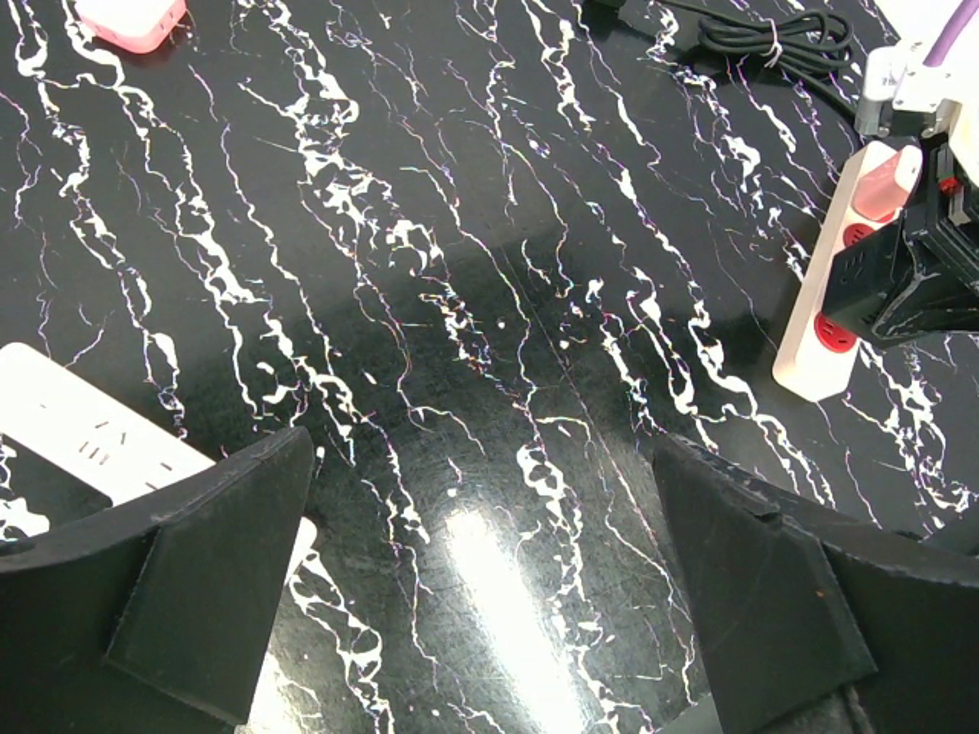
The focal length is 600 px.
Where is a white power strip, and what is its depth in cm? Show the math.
Pixel: (80, 428)
Edge pixels: (67, 469), (112, 398)
Size in pixels = sqrt((112 - 67)^2 + (469 - 398)^2) = 84 px
True size ≈ 4.4 cm
Distance from the camera = focal length * true size / size in pixels = 600 * 4.4 / 84 = 31.4 cm
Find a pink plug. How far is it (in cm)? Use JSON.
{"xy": [138, 26], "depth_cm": 42.9}
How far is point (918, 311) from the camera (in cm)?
37.0
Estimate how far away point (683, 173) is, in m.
0.509
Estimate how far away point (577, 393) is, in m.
0.435
